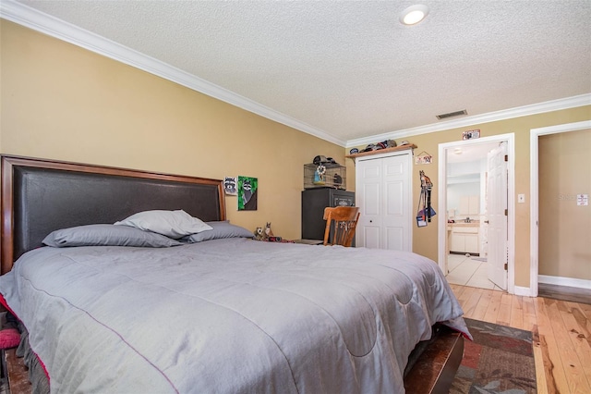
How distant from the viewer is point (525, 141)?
345cm

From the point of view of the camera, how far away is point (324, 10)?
1.80 metres

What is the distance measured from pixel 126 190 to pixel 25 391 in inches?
58.9

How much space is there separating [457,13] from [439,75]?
2.83 ft

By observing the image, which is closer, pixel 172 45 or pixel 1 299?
pixel 1 299

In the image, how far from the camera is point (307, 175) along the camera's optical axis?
425 cm

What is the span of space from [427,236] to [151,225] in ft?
12.5

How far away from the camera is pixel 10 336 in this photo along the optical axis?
127 cm

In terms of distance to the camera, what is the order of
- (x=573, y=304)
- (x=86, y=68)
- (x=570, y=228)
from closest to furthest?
(x=86, y=68) < (x=573, y=304) < (x=570, y=228)

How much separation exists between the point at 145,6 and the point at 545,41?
2983 millimetres

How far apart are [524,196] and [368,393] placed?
3862 mm

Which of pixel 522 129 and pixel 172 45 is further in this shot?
pixel 522 129

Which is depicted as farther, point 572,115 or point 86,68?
point 572,115

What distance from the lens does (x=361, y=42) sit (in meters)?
2.12

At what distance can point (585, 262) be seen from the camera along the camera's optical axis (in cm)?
380

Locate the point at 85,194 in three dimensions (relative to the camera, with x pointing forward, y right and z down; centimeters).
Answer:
(196, -155, -2)

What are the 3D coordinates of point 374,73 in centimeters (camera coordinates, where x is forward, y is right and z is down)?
(261, 77, -121)

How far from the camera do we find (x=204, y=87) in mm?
2836

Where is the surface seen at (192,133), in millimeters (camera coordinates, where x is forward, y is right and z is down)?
(2752, -1067, -656)

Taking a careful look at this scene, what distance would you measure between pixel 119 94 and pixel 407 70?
2.61 meters

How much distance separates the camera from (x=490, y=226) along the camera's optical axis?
4.07m

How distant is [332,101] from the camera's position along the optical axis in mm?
3283

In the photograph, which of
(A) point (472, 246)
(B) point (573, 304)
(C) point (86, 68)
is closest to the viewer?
(C) point (86, 68)
